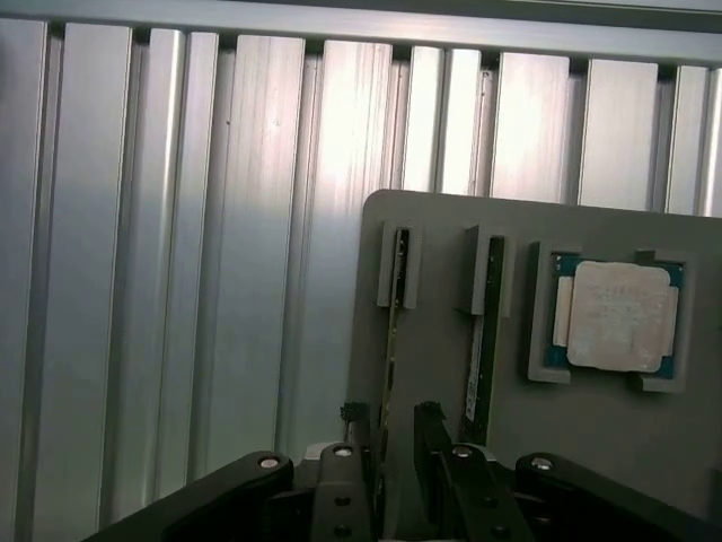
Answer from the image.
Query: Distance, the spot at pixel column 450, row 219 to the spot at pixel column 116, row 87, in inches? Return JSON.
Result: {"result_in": 6.4}
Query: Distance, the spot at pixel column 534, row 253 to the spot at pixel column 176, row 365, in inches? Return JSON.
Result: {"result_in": 6.5}
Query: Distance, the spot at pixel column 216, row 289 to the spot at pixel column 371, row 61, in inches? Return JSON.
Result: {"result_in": 4.9}
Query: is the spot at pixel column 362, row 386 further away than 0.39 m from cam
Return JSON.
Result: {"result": false}
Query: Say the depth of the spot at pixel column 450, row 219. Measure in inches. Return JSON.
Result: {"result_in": 7.6}
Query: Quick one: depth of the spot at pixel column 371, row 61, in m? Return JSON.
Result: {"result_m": 0.199}
